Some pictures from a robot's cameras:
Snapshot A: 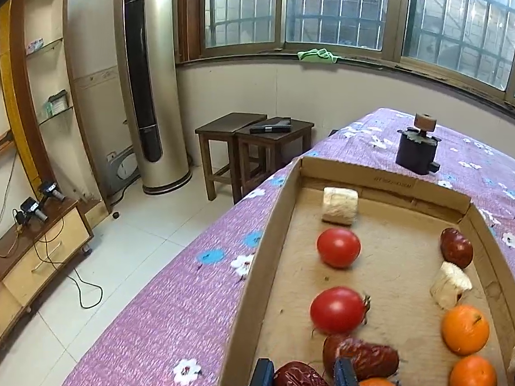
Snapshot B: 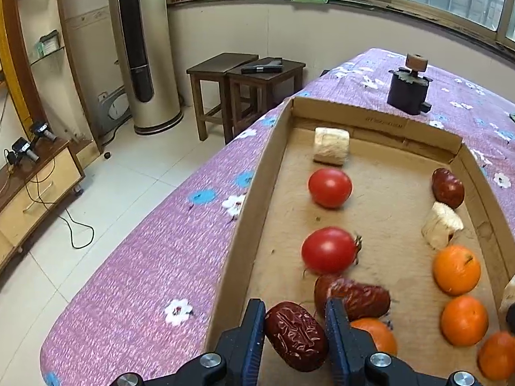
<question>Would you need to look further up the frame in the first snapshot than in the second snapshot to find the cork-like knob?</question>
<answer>No</answer>
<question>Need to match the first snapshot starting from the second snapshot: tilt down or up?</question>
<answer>Up</answer>
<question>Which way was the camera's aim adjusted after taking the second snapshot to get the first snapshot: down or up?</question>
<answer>Up</answer>
